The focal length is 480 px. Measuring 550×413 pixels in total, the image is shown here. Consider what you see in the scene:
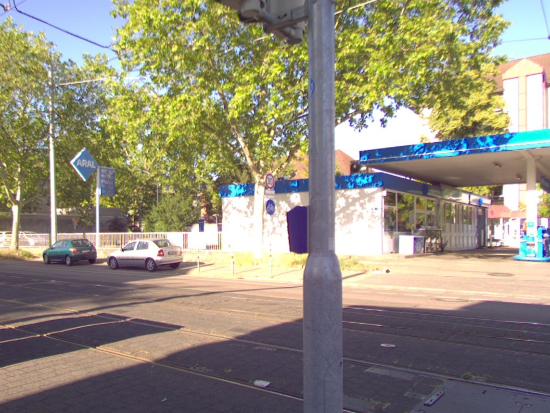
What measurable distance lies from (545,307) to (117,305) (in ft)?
27.6

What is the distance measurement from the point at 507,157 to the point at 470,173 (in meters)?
5.61

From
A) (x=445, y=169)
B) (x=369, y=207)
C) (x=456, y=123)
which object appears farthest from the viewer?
(x=456, y=123)

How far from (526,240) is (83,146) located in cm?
3830

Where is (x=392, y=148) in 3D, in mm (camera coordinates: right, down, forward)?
(5280, -2584, 23518)

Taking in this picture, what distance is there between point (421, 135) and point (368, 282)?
172ft

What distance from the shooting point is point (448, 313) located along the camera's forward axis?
8.80 m

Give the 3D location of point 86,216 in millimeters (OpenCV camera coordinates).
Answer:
(-20558, 1036, 50171)

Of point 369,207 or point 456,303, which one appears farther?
point 369,207

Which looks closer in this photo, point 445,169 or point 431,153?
point 431,153

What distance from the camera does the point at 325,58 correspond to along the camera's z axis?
1.94 m

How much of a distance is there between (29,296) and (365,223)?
17.3 m

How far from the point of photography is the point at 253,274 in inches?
736

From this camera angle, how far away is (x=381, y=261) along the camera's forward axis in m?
22.2

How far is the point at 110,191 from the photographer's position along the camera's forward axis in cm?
3096

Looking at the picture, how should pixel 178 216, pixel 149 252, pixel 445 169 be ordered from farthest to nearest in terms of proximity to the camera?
pixel 178 216
pixel 445 169
pixel 149 252

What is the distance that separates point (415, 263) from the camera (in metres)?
20.7

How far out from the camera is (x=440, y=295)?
12.7 m

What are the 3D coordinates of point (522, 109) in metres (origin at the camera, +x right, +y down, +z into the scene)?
(24.96, -9.59, 54.92)

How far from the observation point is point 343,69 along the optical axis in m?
2.05

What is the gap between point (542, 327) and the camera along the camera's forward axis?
24.5ft

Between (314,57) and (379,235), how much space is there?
74.0 ft

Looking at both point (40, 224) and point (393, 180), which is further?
point (40, 224)
